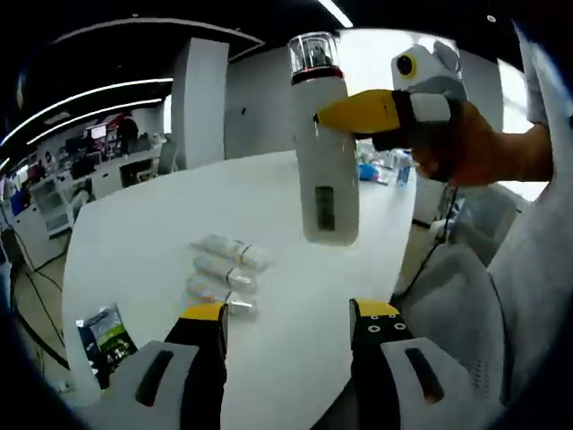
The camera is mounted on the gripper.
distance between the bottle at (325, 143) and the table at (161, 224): 52.9 centimetres
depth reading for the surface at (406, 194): 79.6 centimetres
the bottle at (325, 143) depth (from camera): 10.3 centimetres
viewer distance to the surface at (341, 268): 35.4 centimetres
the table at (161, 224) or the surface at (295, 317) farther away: The table at (161, 224)
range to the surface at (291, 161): 124.9 centimetres
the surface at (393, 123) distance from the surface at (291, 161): 120.2 centimetres
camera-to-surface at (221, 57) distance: 210.8 centimetres
